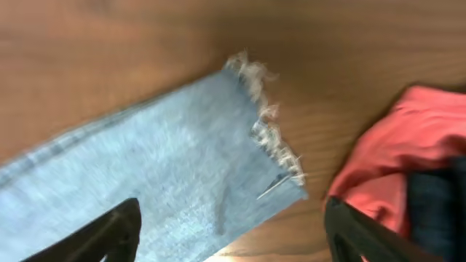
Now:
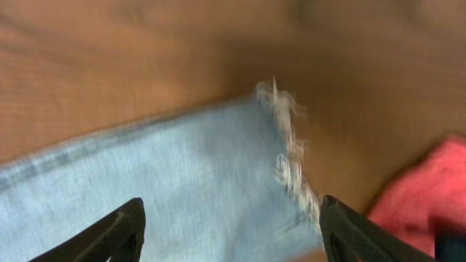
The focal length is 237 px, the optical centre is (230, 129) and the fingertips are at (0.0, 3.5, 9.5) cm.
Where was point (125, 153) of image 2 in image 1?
[113, 136]
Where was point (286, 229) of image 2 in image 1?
[269, 184]
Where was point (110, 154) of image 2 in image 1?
[98, 139]
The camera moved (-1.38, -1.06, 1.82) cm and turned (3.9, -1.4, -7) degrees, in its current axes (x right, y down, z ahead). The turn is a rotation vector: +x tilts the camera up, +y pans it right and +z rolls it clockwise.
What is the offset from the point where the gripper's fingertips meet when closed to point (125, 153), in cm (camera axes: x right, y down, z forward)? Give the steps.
In image 1: (113, 136)
Lens distortion: small
With the camera's turn undone = (113, 136) rotated by (-3.9, 1.4, 7) degrees = (119, 138)
Shift in y = 138 - 153 = -15 px
Pixels from centre = 138 - 129 = 9 px
Depth = (focal length * move down - pixels from centre * move ahead) / shift = (237 * (-1.06) - 9 * 1.82) / (-15) = (-251.22 - 16.38) / (-15) = -267.6 / (-15) = 17.8 cm
Right of the camera = (x - centre x) * depth / focal length = (125 - 230) * 17.8 / 237 = -7.9 cm
Down from the camera = (y - centre y) * depth / focal length = (153 - 129) * 17.8 / 237 = 1.8 cm
From the fingertips = (right, down, depth) - fingertips = (-7.9, 1.8, 17.8) - (0.0, 3.5, 9.5) = (-7.9, -1.7, 8.3) cm
Would closing now pinch that exact spot? no
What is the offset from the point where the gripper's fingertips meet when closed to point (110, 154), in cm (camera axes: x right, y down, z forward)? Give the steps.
In image 1: (98, 139)
Lens distortion: small
With the camera's turn undone = (98, 139) rotated by (-3.9, 1.4, 7) degrees = (104, 139)
Shift in y = 139 - 154 = -15 px
Pixels from centre = 139 - 129 = 10 px
Depth = (focal length * move down - pixels from centre * move ahead) / shift = (237 * (-1.06) - 10 * 1.82) / (-15) = (-251.22 - 18.2) / (-15) = -269.42 / (-15) = 18.0 cm
Right of the camera = (x - centre x) * depth / focal length = (110 - 230) * 18.0 / 237 = -9.1 cm
Down from the camera = (y - centre y) * depth / focal length = (154 - 129) * 18.0 / 237 = 1.9 cm
From the fingertips = (right, down, depth) - fingertips = (-9.1, 1.9, 18.0) - (0.0, 3.5, 9.5) = (-9.1, -1.6, 8.5) cm
Would closing now pinch that exact spot? no
